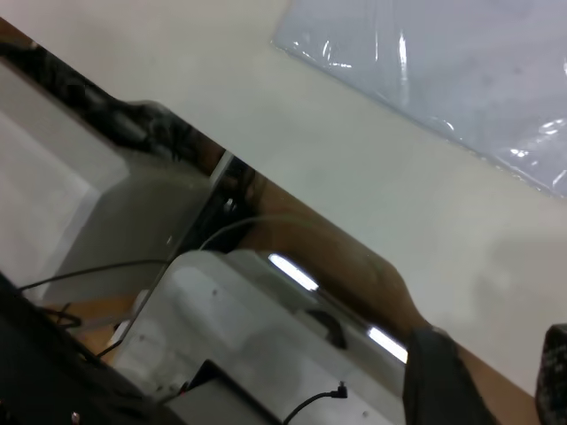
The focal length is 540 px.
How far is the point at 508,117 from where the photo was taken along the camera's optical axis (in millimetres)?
469

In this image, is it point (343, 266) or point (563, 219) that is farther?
point (343, 266)

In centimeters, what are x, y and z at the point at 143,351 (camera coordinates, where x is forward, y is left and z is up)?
(90.4, 22.5, -22.5)

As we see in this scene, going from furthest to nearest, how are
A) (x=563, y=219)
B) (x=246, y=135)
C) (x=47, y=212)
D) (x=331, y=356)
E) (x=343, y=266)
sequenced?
1. (x=343, y=266)
2. (x=47, y=212)
3. (x=331, y=356)
4. (x=246, y=135)
5. (x=563, y=219)

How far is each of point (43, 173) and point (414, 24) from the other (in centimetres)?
76.8

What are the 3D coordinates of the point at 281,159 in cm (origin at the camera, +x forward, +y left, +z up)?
(54.6, -0.3, 5.8)

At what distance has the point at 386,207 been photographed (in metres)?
0.508

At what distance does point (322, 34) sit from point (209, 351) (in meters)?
0.535

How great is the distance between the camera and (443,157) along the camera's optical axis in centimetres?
48.9

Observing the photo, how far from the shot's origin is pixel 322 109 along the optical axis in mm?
530

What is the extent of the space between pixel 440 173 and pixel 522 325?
149 mm

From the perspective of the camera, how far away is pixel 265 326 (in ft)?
2.731

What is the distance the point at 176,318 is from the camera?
0.883m

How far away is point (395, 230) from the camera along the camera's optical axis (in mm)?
506

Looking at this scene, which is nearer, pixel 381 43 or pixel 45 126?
pixel 381 43

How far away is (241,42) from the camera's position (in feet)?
1.839

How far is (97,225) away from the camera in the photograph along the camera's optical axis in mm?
1018

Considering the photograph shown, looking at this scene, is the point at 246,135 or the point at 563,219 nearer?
the point at 563,219

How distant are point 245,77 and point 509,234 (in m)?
0.297

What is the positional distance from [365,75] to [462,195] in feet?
0.474

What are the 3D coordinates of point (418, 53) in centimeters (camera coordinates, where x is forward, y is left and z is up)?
(49.5, -12.8, 15.0)

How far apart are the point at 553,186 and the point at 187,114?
0.363m

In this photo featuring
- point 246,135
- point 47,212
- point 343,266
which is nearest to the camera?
point 246,135
